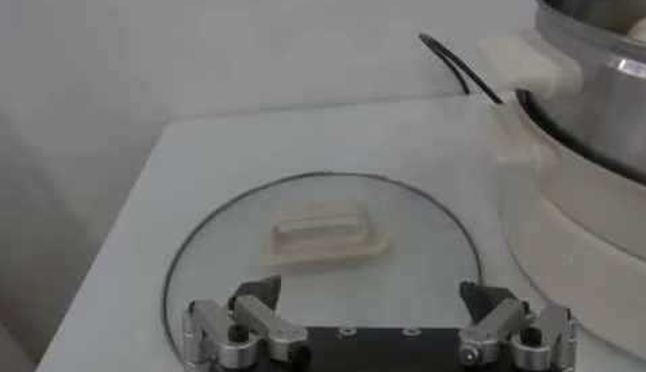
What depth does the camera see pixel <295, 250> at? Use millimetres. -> 373 mm
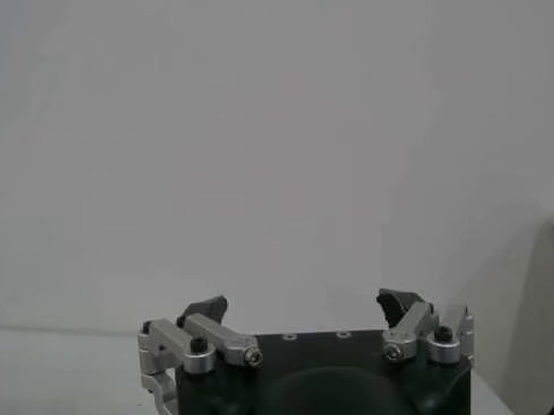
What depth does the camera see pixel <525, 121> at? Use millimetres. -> 494 mm
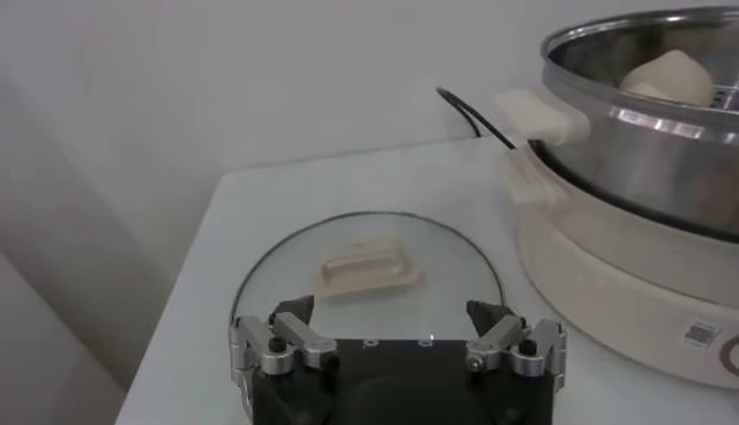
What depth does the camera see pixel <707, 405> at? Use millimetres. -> 280 mm
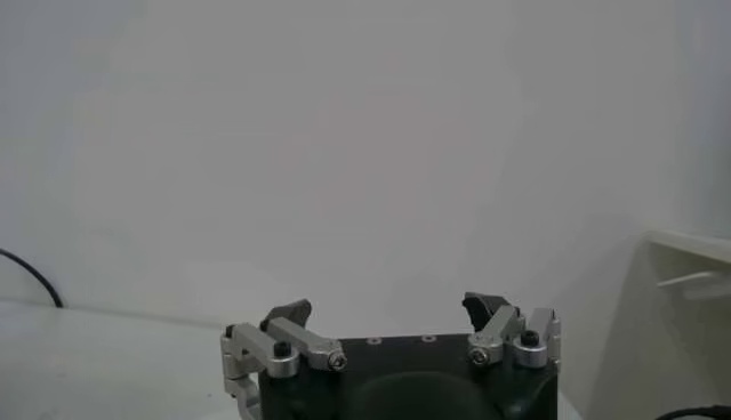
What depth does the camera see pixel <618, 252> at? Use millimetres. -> 510 mm
